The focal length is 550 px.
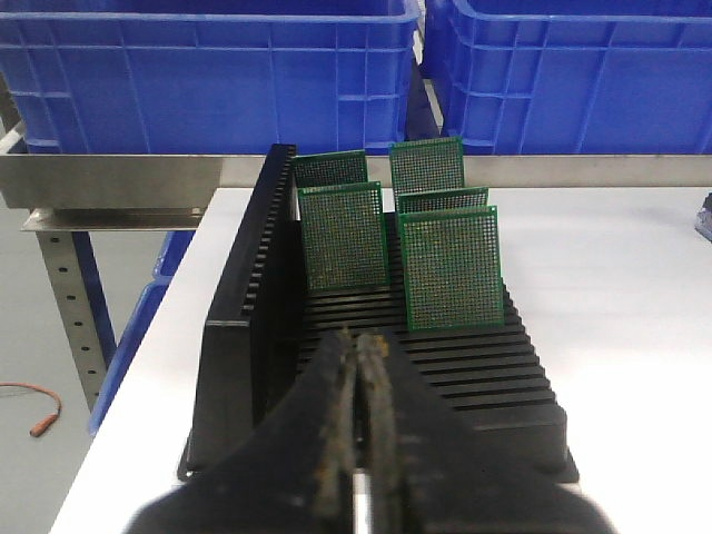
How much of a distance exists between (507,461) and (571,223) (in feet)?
1.739

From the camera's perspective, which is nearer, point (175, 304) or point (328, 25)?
point (175, 304)

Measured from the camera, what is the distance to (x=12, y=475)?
1.103m

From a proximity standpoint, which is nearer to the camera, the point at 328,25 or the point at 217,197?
the point at 328,25

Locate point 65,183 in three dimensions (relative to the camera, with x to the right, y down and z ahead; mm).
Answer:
(-305, -65, 579)

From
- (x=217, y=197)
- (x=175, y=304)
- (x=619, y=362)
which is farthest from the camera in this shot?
(x=217, y=197)

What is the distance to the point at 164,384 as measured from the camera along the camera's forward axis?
1.136 ft

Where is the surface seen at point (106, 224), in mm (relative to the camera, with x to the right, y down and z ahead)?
(-279, -23, 615)

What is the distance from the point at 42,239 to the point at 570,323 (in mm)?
589

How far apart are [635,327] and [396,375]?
14.85 inches

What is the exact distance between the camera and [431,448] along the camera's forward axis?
6.9cm

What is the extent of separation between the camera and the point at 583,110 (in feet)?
1.826

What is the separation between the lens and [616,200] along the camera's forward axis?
0.601 metres

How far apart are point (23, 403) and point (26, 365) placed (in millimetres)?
132

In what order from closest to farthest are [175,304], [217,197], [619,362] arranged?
[619,362] < [175,304] < [217,197]

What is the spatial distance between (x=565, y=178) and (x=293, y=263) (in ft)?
1.169

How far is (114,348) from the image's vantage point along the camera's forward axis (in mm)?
796

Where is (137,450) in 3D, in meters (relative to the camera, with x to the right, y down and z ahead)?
(-0.120, 0.113, 0.304)

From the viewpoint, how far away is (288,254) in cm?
35.6

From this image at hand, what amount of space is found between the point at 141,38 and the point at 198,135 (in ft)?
0.332

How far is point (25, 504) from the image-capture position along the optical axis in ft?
3.442

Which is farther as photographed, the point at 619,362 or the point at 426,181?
the point at 426,181

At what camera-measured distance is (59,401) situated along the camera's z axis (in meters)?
1.271
